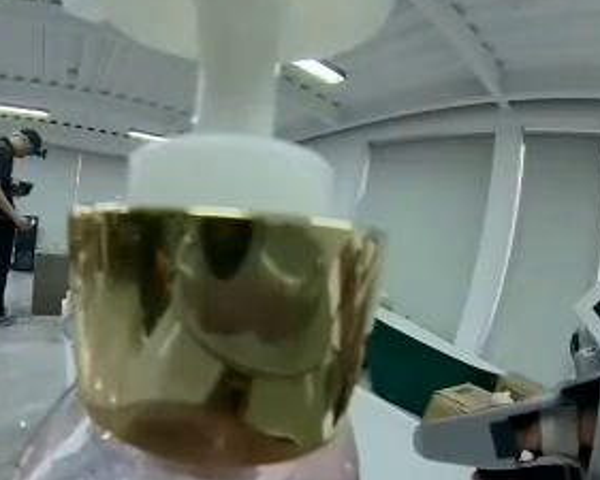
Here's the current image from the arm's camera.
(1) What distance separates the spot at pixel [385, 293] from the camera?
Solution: ~3.942 m
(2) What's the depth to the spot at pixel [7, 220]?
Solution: ~1.958 m
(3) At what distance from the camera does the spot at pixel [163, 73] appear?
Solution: ~3.885 m
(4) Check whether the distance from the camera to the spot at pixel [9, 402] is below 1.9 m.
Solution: Yes
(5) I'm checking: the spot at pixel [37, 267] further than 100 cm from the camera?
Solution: Yes
